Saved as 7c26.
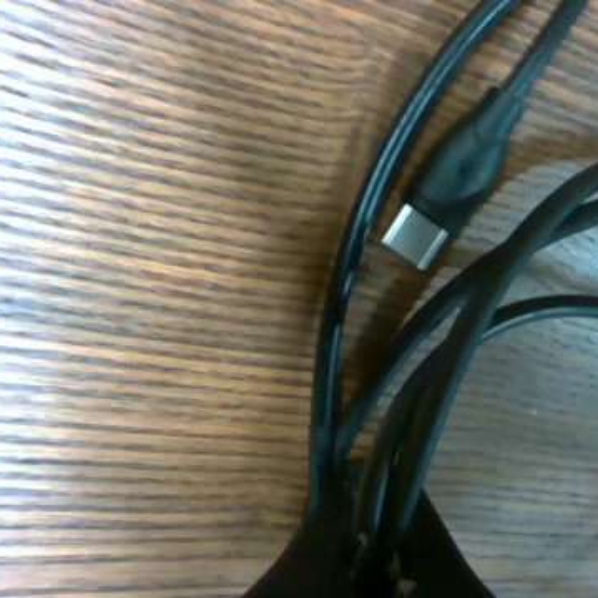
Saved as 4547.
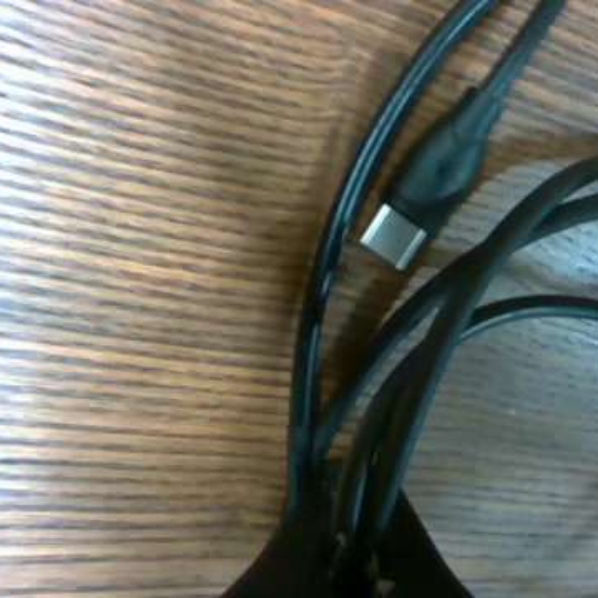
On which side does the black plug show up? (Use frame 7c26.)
Right.

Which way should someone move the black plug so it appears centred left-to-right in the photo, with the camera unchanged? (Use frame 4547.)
Left.

